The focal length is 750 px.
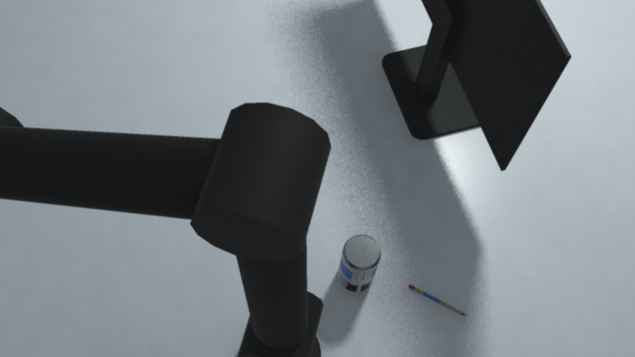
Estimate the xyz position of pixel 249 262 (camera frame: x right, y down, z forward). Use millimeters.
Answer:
(-73, 90, 801)

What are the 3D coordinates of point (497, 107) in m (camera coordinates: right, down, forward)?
(0.310, -0.122, 1.297)

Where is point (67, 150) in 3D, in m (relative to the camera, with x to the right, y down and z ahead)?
(-0.255, -0.028, 0.764)

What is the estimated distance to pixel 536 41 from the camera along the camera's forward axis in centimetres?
111.2

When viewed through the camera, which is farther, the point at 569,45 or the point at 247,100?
the point at 569,45

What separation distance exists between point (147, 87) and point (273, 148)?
0.948 meters

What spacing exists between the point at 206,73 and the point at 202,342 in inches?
22.46

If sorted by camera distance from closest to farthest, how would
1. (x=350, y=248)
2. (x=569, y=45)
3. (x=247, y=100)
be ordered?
(x=350, y=248) < (x=247, y=100) < (x=569, y=45)

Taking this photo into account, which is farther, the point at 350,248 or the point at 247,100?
the point at 247,100

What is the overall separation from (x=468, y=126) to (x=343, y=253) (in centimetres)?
43.7

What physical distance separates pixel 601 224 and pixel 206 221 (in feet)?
3.351

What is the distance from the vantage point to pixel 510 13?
1.168 metres

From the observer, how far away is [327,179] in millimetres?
1477

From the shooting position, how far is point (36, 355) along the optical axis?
129.3cm

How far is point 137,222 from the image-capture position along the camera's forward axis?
141.5cm

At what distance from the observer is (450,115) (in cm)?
154.6

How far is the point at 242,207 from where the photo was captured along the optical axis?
646 millimetres

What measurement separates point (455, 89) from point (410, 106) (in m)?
0.108

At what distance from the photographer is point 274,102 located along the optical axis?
5.093 ft

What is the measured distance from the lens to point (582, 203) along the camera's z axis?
58.25 inches

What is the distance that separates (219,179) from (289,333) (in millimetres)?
426

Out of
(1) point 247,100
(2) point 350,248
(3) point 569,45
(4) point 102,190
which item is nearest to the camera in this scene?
(4) point 102,190
